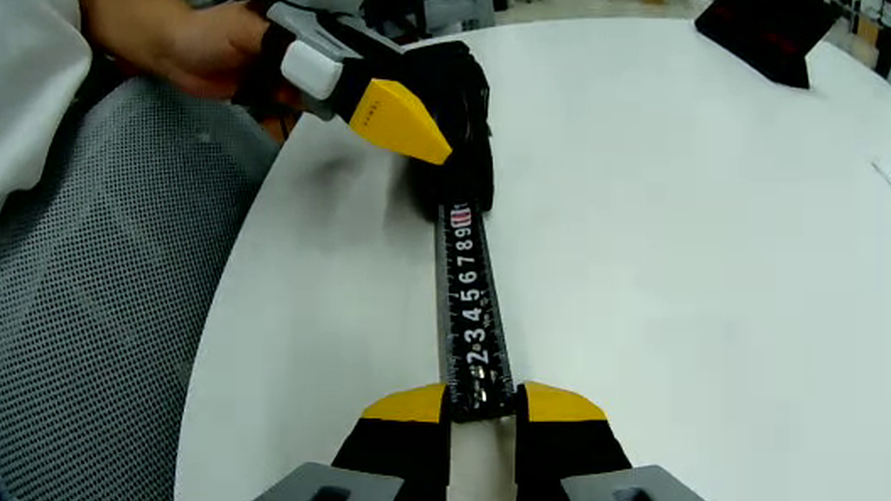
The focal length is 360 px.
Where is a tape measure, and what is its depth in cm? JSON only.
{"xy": [469, 317], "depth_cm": 13.3}
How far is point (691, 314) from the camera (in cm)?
14.4
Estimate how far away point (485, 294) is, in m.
0.15
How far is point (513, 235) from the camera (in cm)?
19.5
